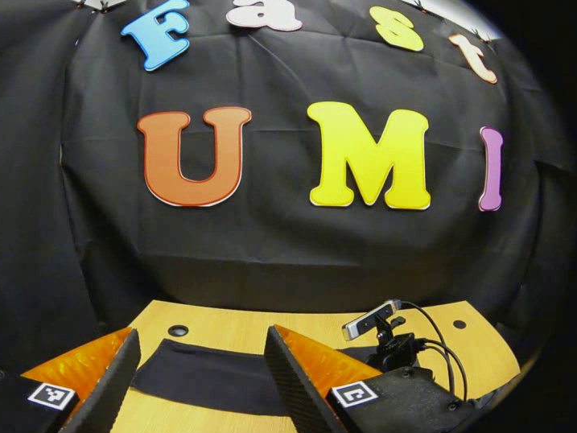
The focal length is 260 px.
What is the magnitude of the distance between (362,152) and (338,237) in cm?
25.0

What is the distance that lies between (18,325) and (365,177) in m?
1.073

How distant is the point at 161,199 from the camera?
2.079 ft

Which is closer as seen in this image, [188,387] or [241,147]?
[188,387]

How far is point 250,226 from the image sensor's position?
2.131 feet

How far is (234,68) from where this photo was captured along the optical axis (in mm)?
602

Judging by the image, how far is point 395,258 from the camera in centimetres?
67.8

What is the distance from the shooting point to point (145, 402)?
331 millimetres

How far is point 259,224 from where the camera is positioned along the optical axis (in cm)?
65.0

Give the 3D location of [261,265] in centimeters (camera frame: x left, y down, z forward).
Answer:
(6.6, 14.7, 66.3)

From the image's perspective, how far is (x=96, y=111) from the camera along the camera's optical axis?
21.71 inches

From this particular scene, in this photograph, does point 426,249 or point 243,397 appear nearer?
point 243,397

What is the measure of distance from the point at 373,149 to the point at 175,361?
743mm

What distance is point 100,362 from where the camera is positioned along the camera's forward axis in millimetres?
73

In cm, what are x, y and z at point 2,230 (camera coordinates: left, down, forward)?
(70.5, 2.9, 34.2)

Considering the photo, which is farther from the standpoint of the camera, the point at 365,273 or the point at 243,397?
the point at 365,273

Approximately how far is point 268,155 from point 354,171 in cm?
21.7

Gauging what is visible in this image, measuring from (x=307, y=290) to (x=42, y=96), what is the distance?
3.438ft

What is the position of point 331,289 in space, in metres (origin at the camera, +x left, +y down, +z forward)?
(-0.133, 0.228, 0.706)

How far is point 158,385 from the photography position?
14.97 inches

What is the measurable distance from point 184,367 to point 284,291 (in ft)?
1.154
